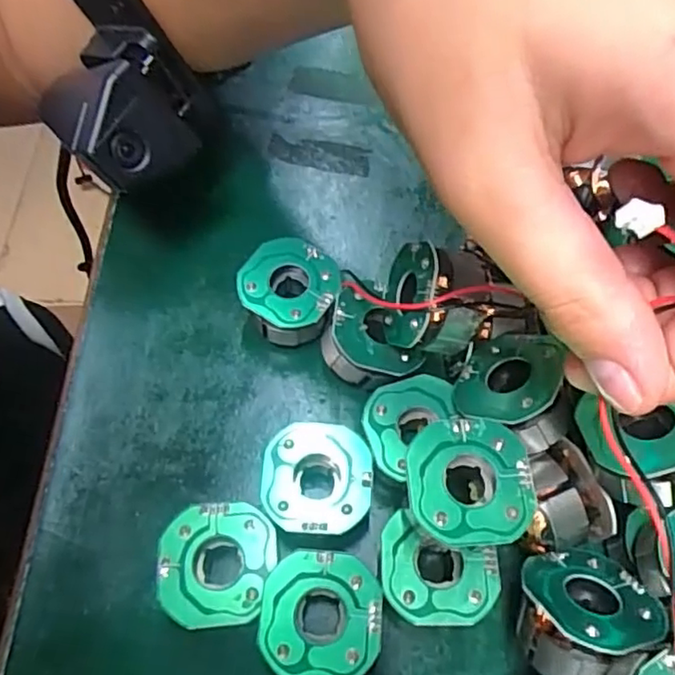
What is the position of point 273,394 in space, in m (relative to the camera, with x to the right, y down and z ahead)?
(-0.021, 0.019, 0.203)

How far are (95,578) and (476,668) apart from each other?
109 mm

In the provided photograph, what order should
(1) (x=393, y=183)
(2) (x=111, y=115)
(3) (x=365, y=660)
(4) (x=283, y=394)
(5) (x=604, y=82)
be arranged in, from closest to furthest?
(5) (x=604, y=82)
(3) (x=365, y=660)
(2) (x=111, y=115)
(4) (x=283, y=394)
(1) (x=393, y=183)

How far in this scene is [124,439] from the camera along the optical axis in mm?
194

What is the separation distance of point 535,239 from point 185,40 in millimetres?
137

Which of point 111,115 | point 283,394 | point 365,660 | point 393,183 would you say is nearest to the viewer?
point 365,660

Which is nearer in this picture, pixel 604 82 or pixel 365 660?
pixel 604 82

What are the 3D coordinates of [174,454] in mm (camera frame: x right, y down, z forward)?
(-51, 36, 194)

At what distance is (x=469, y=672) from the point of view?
0.555 feet

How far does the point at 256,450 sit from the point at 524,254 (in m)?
0.118

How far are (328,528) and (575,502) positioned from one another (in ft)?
0.214

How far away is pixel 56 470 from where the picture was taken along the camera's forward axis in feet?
0.614

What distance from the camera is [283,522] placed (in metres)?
0.165

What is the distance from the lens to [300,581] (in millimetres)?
158

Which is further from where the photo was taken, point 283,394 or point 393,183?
point 393,183

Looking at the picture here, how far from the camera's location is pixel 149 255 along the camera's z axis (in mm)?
226

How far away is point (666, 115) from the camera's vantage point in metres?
0.087

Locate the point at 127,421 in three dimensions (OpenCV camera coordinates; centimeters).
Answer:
(-6.6, 2.6, 19.6)

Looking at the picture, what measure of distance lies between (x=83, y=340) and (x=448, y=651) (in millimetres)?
149

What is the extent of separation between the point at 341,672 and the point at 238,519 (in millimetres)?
45

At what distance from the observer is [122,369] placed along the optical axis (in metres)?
0.205

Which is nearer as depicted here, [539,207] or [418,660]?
[539,207]

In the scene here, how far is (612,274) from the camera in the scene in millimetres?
106
